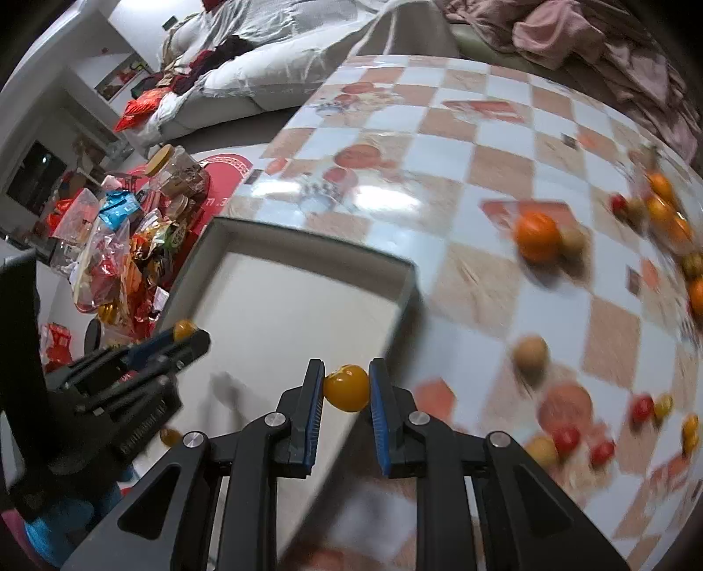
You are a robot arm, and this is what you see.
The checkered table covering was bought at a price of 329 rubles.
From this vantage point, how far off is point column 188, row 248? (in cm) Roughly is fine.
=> 53 centimeters
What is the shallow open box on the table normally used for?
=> It is normally used for holding or collecting small items.
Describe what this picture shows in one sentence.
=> A black gripper holds a small yellow fruit near a shallow white box on a checkered table scattered with other small fruits, with snack packets and a covered sofa in the background.
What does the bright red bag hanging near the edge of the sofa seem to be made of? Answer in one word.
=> Plastic
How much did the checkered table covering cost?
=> The checkered table covering cost 329 rubles.
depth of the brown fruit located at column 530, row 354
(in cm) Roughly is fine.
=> 14 centimeters
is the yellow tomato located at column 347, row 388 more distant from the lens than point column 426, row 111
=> No
